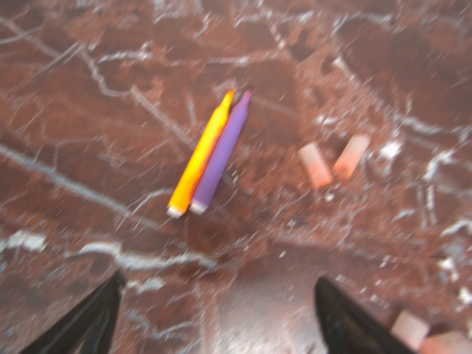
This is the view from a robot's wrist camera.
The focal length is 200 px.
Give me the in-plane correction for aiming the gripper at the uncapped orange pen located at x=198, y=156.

1.4 centimetres left, 2.4 centimetres up

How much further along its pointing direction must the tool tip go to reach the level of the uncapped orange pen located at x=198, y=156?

10.1 centimetres

